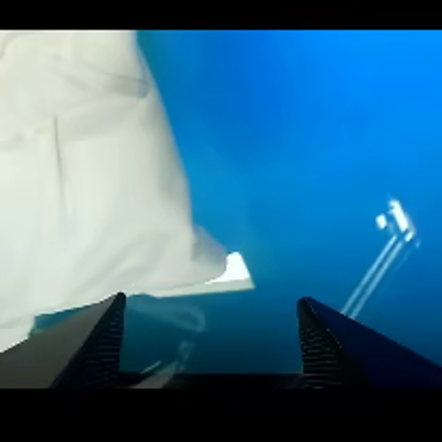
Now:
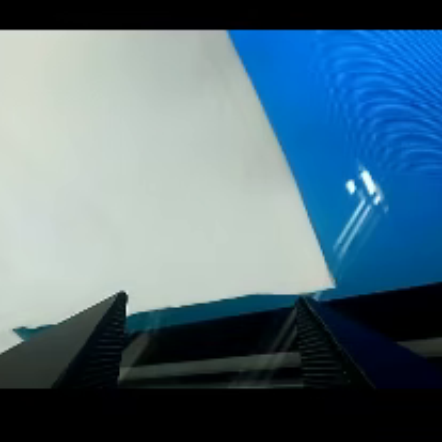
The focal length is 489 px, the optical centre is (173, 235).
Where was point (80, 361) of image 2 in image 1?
on the gripper
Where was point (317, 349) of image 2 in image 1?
on the gripper
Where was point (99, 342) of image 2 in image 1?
on the gripper
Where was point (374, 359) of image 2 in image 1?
on the gripper
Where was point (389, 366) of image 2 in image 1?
on the gripper
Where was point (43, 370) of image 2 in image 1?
on the gripper
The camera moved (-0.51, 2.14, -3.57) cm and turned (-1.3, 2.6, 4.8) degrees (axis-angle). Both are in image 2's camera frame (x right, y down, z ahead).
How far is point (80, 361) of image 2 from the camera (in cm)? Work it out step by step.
Same point in image 1: it moves with the camera, so can't triangulate
Estimated depth ≈ 12.7 cm
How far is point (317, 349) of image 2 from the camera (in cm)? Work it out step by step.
Same point in image 1: it moves with the camera, so can't triangulate
Estimated depth ≈ 14.8 cm
